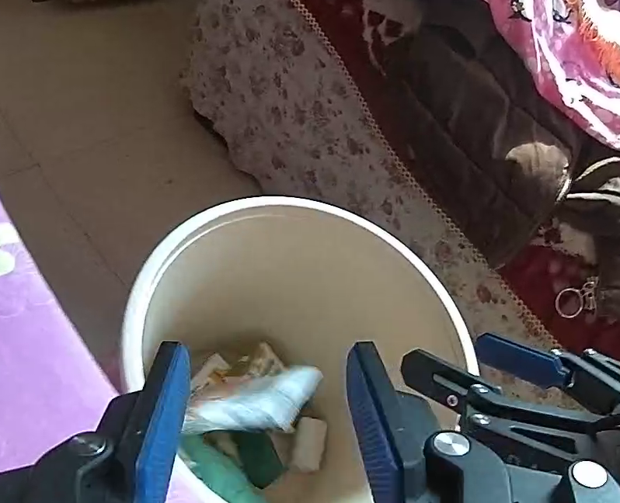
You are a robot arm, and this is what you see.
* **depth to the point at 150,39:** 110 cm
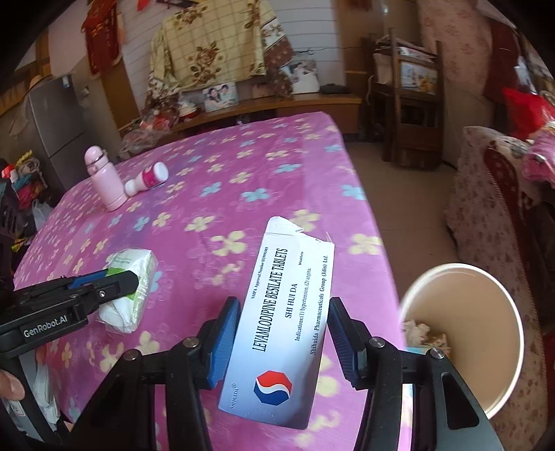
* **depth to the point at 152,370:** 6 cm
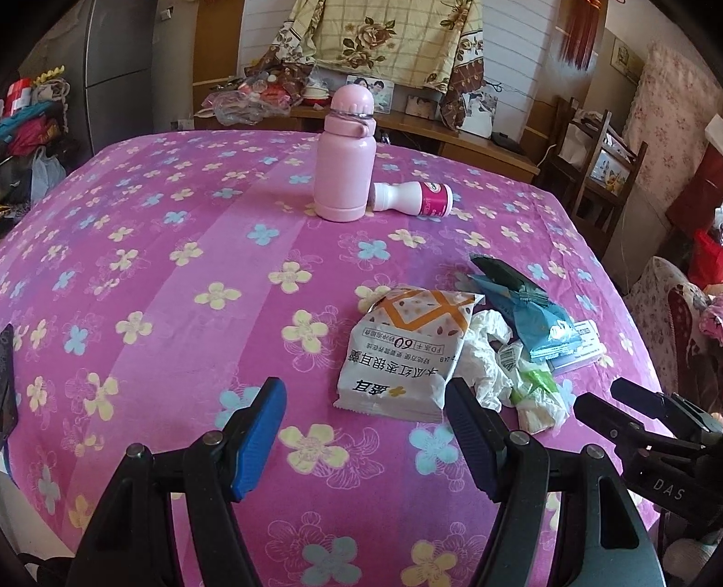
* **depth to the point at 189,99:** 129 cm
